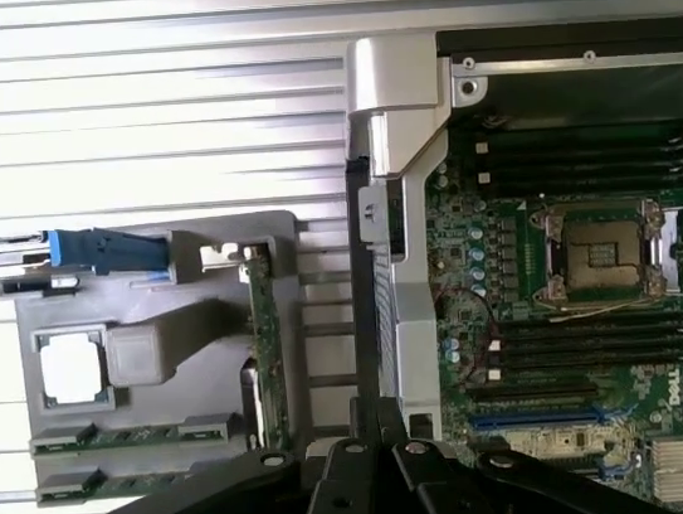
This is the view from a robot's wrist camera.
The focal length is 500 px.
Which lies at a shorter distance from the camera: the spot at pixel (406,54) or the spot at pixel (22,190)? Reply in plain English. Going with the spot at pixel (406,54).
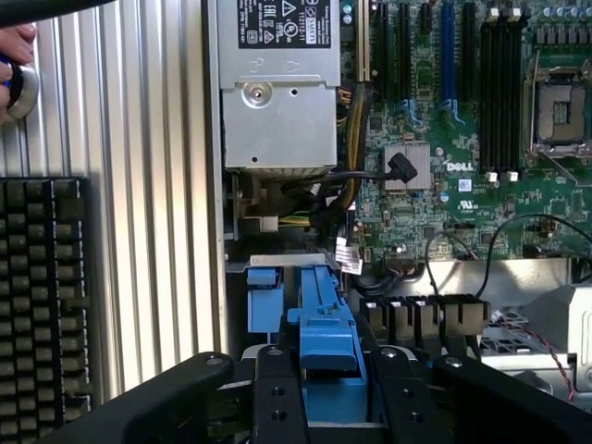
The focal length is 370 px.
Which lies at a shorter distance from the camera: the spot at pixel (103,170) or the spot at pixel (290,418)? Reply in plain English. Going with the spot at pixel (290,418).
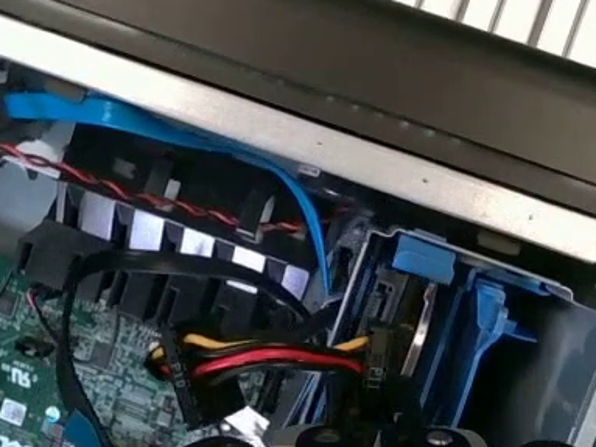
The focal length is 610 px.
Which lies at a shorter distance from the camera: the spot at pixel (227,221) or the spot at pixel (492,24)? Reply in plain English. Going with the spot at pixel (227,221).
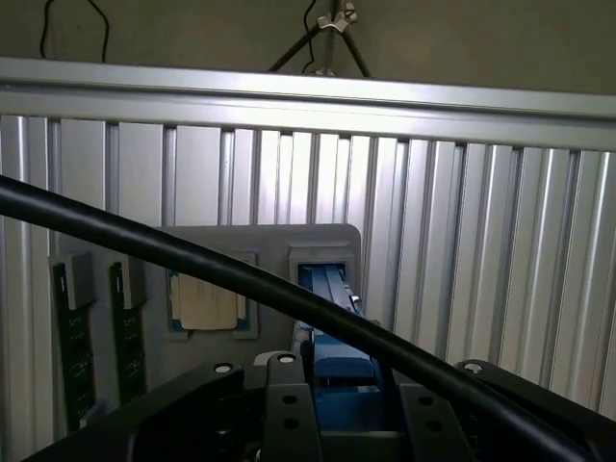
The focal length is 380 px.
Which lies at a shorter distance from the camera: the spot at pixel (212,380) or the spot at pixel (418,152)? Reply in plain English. Going with the spot at pixel (212,380).
